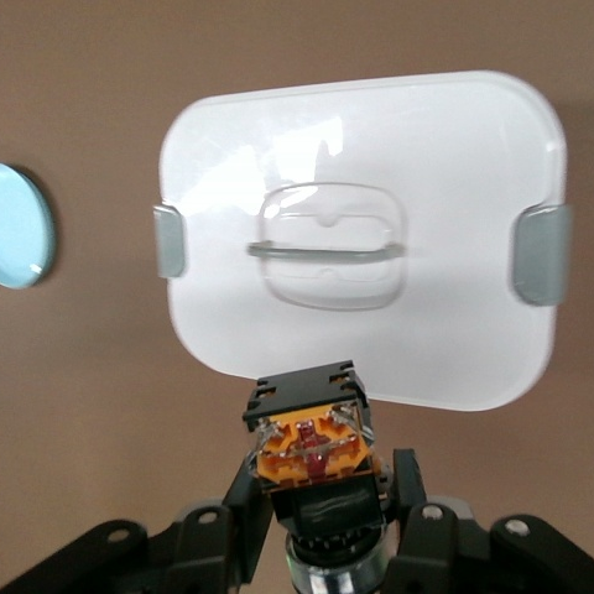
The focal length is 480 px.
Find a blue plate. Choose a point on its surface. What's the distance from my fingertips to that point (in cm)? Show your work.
Where the fingertips would meet: pixel (331, 473), depth ≈ 16.4 cm
Blue plate: pixel (9, 229), depth ≈ 73.1 cm
Ahead = object depth - fingertip depth = 73.1 - 16.4 = 56.7 cm
Right of the fingertips ≈ -53.4 cm
Down from the fingertips ≈ -16.7 cm
Distance = √(ahead² + right² + down²) = √(56.7² + (-53.4)² + (-16.7)²) = 79.7 cm
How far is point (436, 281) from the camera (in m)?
0.345
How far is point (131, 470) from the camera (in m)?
0.739
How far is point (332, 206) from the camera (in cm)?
36.7
